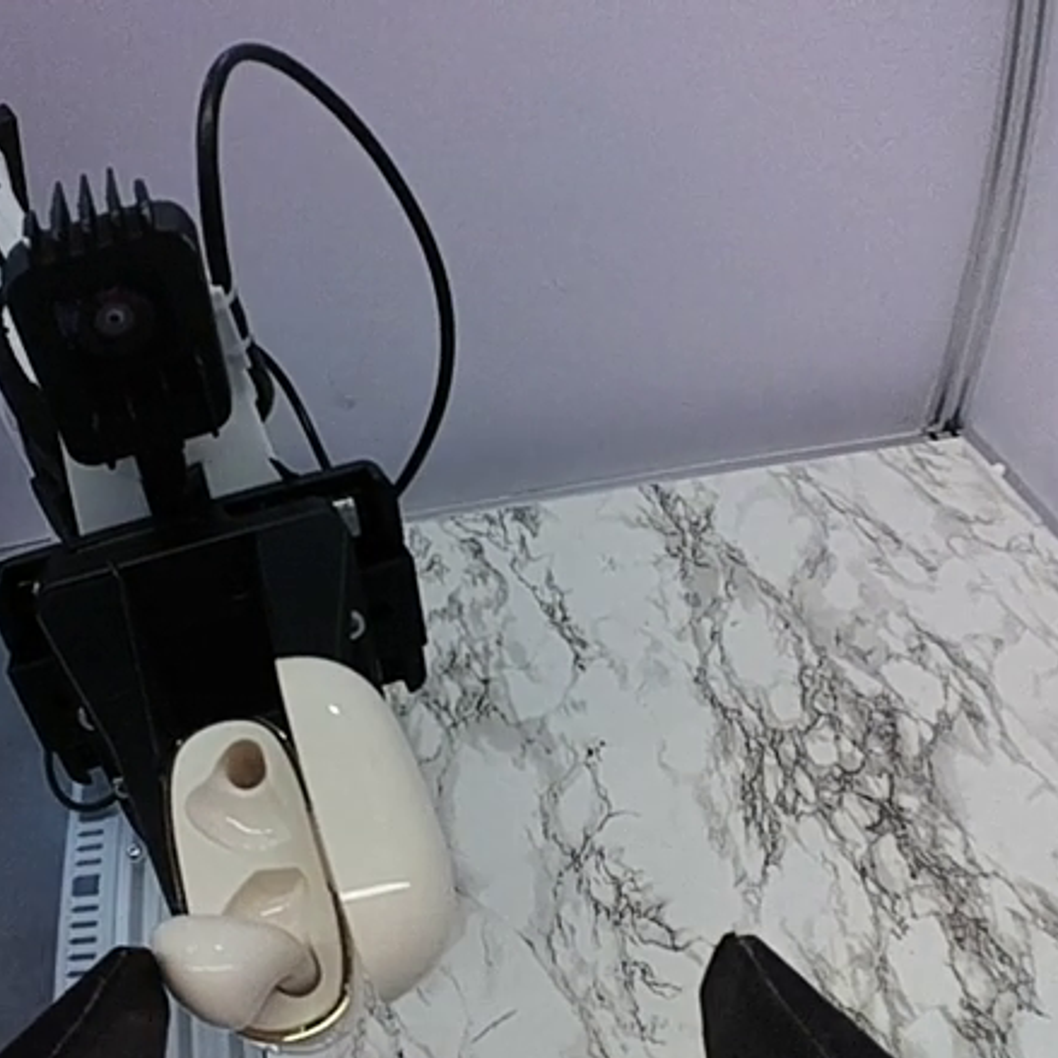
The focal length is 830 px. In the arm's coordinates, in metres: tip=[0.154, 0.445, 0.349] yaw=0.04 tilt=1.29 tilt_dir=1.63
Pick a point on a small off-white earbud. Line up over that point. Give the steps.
Small off-white earbud: pixel (222, 962)
Spot straight below the gripper: below the picture
Error right in the picture ≈ -0.027 m
Error up in the picture ≈ 0.002 m
Picture right, in the arm's axes = (cos(yaw), sin(yaw)) = (cos(0.04), sin(0.04)) = (0.999, 0.040)
Picture up, in the arm's axes = (-sin(yaw), cos(yaw)) = (-0.040, 0.999)
Move = error right * picture right + error up * picture up = -0.027 * (0.999, 0.040) + 0.002 * (-0.040, 0.999) = (-0.027, 0.001) m
Goal = tip + move = (0.154, 0.445) + (-0.027, 0.001) = (0.127, 0.446) m
Length of the move = sqrt((-0.027)^2 + 0.001^2) = 0.027 m
Already lined up (within 0.02 m)? 0.027 >= 0.02, so no
